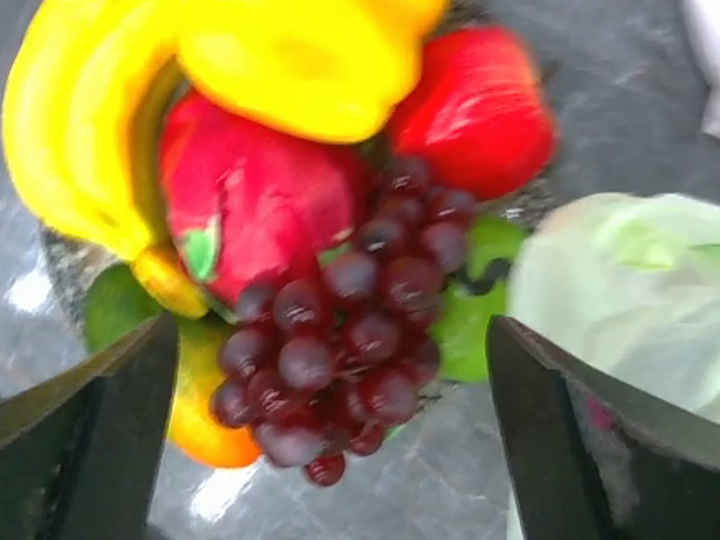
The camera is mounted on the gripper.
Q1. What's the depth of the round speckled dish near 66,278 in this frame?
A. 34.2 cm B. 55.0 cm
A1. A

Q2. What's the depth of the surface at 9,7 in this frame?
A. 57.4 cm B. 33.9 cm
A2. B

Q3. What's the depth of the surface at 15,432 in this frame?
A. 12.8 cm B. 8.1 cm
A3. B

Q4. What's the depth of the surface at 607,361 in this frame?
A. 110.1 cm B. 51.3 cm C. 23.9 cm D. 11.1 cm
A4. C

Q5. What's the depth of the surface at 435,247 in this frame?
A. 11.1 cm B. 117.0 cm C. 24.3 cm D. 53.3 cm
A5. C

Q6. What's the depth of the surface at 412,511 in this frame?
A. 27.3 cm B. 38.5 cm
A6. B

